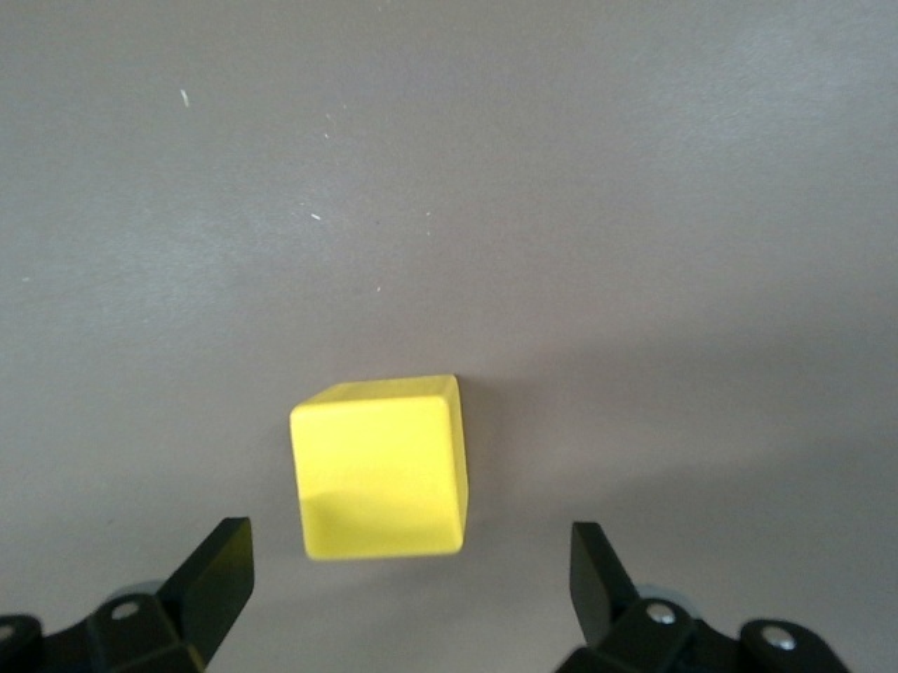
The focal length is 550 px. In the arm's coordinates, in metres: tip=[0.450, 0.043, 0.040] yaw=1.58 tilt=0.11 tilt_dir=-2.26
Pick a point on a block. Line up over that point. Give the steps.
Block: pixel (379, 467)
Where the gripper would land: (417, 533)
Error right in the picture ≈ -0.011 m
Error up in the picture ≈ 0.021 m
Picture right, in the arm's axes = (cos(yaw), sin(yaw)) = (cos(1.58), sin(1.58)) = (-0.009, 1.000)
Picture up, in the arm's axes = (-sin(yaw), cos(yaw)) = (-1.000, -0.009)
Move = error right × picture right + error up × picture up = -0.011 × (-0.009, 1.000) + 0.021 × (-1.000, -0.009) = (-0.021, -0.011) m
New position = tip + move = (0.450, 0.043) + (-0.021, -0.011) = (0.429, 0.032) m
Length of the move = √((-0.021)² + (-0.011)²) = 0.024 m
Already lined up (within 0.02 m)? 0.024 ≥ 0.02, so no
